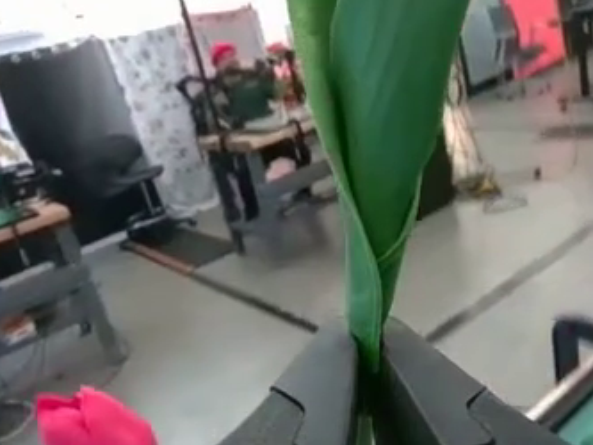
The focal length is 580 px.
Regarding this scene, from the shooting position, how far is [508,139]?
5119 mm

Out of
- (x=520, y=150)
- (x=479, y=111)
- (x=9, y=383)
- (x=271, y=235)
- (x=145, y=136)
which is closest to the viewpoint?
(x=9, y=383)

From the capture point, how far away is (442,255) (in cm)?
323.7

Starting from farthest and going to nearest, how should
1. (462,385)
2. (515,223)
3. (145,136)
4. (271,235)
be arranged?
(145,136) > (271,235) > (515,223) > (462,385)

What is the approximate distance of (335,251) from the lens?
372.0 cm

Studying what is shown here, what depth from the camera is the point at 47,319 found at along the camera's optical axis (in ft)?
9.78

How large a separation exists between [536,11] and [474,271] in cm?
413.9

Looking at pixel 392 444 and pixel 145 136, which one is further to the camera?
pixel 145 136

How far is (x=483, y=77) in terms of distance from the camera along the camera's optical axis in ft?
21.79

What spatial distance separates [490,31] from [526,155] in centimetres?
240.5

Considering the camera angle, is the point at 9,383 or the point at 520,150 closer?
the point at 9,383

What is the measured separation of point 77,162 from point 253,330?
2969 mm

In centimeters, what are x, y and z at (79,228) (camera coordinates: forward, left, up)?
(516.8, 192.5, -5.9)

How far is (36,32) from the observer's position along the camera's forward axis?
510.5 cm

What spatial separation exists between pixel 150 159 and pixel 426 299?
11.573 feet

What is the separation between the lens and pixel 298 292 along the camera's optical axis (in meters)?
3.25

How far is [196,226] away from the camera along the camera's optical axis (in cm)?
511.1

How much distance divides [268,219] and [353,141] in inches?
143.25

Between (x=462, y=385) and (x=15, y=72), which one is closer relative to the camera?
(x=462, y=385)

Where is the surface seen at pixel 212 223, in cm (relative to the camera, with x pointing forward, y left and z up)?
(510.2, 73.0, -1.2)

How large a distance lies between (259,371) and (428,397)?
2.58 m

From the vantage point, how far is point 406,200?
0.09 meters

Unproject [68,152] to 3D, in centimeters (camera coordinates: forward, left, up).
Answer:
(510.3, 198.4, 61.0)
